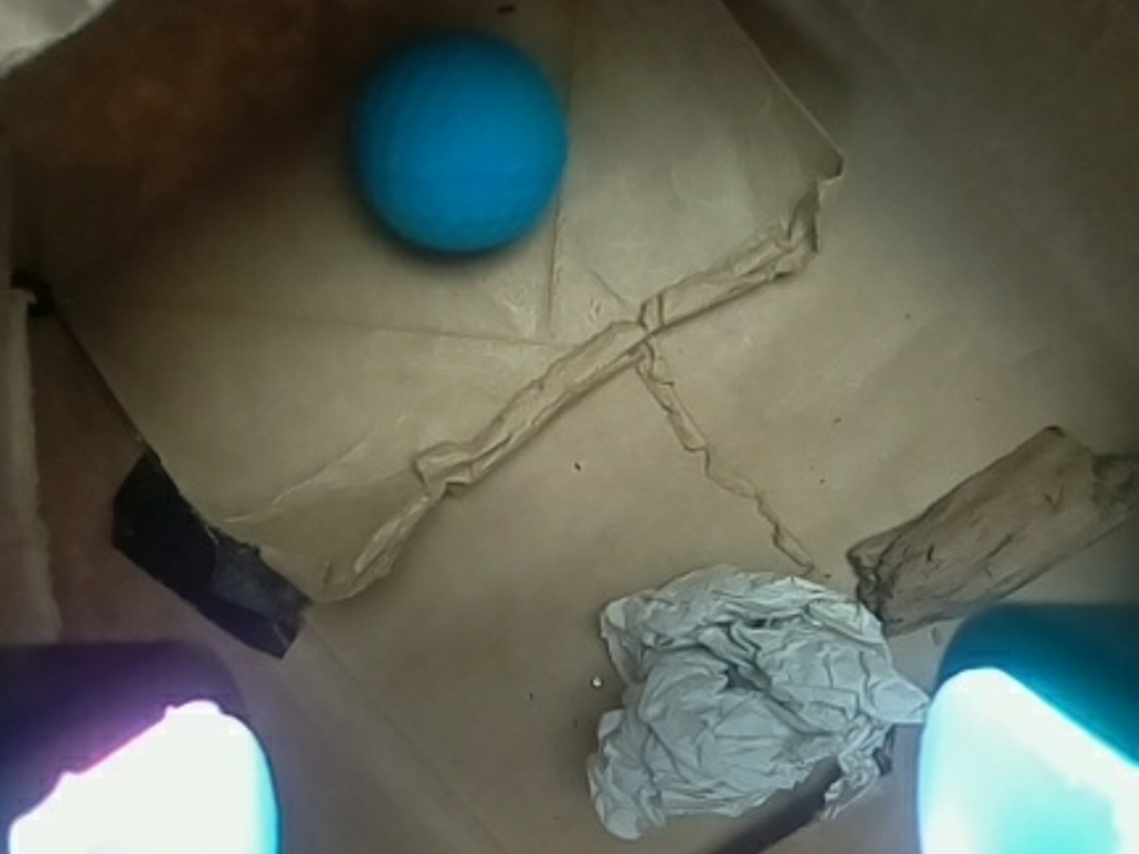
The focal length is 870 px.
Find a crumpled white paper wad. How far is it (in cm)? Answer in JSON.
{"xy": [742, 694], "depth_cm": 15.8}
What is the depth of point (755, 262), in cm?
18.4
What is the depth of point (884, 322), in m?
0.186
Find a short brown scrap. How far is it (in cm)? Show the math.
Location: (990, 525)
Edge pixels: (966, 480), (1029, 583)
Apparent size = √((1029 - 966)² + (583 - 480)²) = 121 px
True size ≈ 2.5 cm
Distance from the camera = focal length · true size / apparent size = 870 · 2.5 / 121 = 18.0 cm
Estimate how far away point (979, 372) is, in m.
0.187
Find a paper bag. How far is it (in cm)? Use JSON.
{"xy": [1063, 220], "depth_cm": 17.1}
